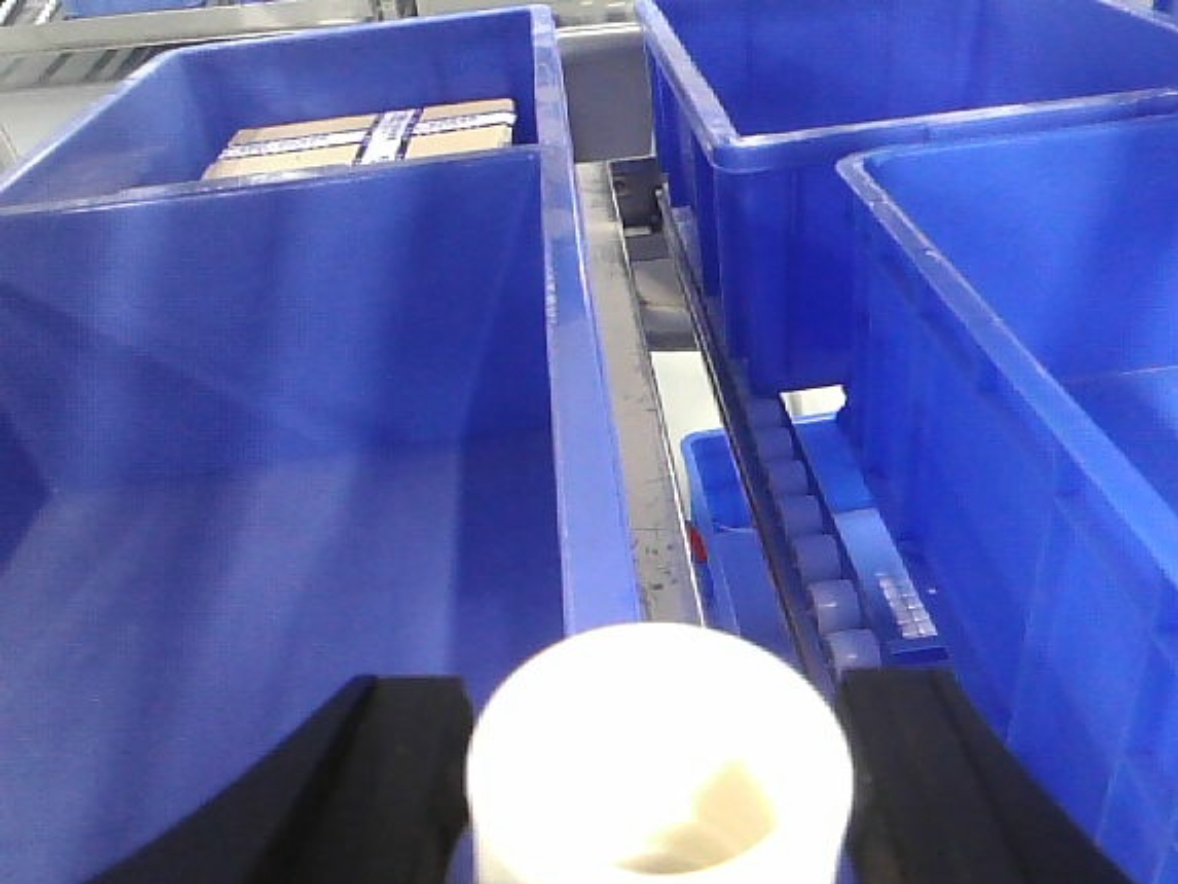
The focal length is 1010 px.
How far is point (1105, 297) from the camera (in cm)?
61.0
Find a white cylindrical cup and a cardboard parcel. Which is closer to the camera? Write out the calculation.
White cylindrical cup: pixel (658, 802), depth ≈ 9.5 cm
Cardboard parcel: pixel (373, 138), depth ≈ 88.4 cm
Comparison: 9.5 < 88.4
Answer: white cylindrical cup
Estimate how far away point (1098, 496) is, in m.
0.301
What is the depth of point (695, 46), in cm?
97.5
